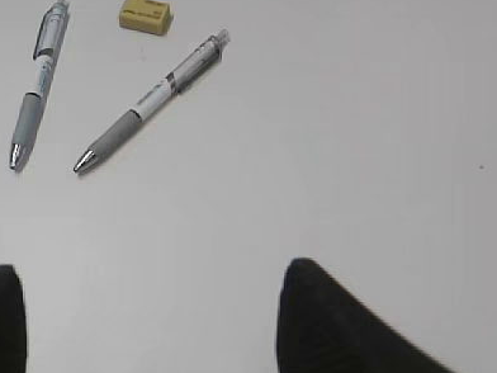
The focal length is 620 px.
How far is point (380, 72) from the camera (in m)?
0.410
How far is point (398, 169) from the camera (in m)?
0.373
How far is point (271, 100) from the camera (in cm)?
40.3
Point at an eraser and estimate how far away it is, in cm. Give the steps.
Position in the image: (141, 14)
Opposite edges: (120, 10), (170, 20)
Span in the image = √((170 − 120)² + (20 − 10)²) = 51 px
Physical span ≈ 3.6 cm
Depth = focal length × physical span / span in the image = 620 × 3.6 / 51 = 43.8 cm
